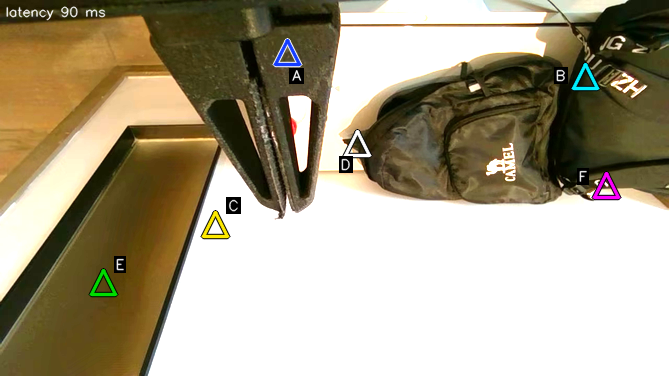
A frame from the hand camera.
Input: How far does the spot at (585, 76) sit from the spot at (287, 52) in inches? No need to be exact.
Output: ~25 inches
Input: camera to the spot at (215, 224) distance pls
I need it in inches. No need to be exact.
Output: ~27 inches
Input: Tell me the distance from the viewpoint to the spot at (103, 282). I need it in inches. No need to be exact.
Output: ~24 inches
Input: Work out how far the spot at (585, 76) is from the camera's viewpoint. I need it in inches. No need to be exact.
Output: ~21 inches
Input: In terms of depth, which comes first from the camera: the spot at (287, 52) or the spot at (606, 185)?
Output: the spot at (287, 52)
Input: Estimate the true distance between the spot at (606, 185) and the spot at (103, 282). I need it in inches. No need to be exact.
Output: ~38 inches
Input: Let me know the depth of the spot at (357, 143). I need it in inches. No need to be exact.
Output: ~28 inches
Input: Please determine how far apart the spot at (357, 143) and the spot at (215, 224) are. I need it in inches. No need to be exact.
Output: ~13 inches
